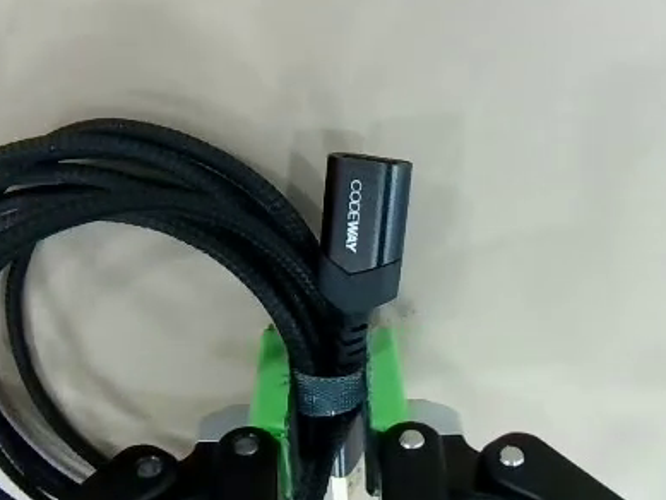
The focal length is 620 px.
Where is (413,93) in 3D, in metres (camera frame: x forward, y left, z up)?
(0.140, -0.019, 0.036)

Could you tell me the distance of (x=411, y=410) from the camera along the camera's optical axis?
120 millimetres

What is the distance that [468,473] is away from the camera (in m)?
0.103

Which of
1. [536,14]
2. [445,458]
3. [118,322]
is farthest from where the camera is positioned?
[118,322]

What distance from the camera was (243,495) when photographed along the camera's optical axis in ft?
0.306

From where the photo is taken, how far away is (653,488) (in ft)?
0.612

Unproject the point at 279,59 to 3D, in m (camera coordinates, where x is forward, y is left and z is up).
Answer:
(0.136, 0.012, 0.043)

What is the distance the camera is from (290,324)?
0.136m

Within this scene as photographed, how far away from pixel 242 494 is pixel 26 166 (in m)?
0.085

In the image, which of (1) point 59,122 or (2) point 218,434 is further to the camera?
(1) point 59,122

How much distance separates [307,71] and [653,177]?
0.093 meters

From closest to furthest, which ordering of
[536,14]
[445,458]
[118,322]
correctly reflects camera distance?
[445,458] < [536,14] < [118,322]

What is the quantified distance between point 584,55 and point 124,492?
0.136 metres

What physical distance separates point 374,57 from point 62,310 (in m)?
0.105

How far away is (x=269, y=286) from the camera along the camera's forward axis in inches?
5.30

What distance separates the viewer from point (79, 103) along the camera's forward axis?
138 millimetres

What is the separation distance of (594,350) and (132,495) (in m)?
0.129

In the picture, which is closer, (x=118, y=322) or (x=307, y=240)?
(x=307, y=240)

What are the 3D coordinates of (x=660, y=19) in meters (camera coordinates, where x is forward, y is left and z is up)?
(0.133, -0.082, 0.057)

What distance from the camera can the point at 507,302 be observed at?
159mm

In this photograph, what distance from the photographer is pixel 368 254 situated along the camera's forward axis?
127 millimetres

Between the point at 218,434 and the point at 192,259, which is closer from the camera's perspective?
the point at 218,434

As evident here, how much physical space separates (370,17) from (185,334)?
92mm
